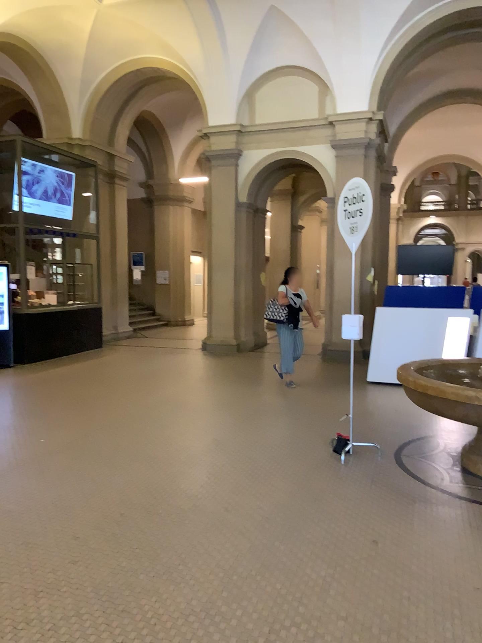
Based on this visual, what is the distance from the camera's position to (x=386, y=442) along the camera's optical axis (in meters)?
4.86

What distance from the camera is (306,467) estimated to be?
4.36 meters

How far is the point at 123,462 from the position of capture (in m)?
4.45

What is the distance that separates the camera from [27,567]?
2.88 meters

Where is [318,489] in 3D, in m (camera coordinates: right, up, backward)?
(0.58, -1.29, -3.92)

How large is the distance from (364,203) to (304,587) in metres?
3.09

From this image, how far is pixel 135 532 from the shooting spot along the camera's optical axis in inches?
129

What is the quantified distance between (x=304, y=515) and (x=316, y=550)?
437mm

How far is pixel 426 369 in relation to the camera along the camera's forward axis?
14.3ft

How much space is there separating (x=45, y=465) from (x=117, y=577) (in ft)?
6.00

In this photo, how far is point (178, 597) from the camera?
2.63m

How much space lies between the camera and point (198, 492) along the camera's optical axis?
3869mm

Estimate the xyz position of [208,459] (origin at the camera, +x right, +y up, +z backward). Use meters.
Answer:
(-0.27, -1.23, -4.53)

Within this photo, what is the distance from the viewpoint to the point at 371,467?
4336mm

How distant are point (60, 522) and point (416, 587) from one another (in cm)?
215

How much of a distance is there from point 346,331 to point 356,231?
879 millimetres

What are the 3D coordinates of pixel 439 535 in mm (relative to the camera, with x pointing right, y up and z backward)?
(1226, -1355, -3281)
